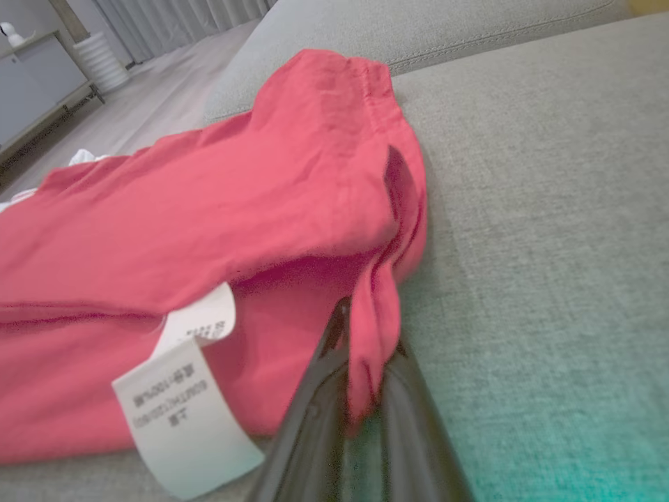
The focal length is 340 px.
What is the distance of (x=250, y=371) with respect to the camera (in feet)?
0.301

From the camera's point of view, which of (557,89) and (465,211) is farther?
(557,89)

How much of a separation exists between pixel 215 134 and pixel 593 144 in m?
0.211

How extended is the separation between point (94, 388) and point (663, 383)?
0.472 feet

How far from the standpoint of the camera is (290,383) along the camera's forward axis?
0.085 meters

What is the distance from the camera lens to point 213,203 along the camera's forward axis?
0.165m

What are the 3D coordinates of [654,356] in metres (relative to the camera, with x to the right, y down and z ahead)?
(0.070, 0.023, 0.068)

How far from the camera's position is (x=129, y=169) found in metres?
0.236

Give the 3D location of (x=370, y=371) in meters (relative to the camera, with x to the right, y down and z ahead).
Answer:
(0.008, 0.026, 0.072)

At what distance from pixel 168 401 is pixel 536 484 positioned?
0.079m

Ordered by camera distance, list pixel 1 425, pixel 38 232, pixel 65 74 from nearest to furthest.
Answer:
pixel 1 425 → pixel 38 232 → pixel 65 74

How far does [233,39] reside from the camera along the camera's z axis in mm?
2670

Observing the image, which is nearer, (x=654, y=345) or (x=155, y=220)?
(x=654, y=345)

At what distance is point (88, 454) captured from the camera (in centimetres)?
9.3

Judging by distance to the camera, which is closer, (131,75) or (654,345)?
(654,345)

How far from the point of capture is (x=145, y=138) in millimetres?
1635

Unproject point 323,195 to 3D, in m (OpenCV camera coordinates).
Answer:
(-0.004, -0.020, 0.128)

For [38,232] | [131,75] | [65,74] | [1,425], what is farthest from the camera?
[131,75]

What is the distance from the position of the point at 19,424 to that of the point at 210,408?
0.071m

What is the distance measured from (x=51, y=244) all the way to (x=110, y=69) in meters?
3.172

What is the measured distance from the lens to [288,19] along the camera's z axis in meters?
0.570

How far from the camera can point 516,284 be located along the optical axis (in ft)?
0.297

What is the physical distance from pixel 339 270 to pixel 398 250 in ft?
0.063
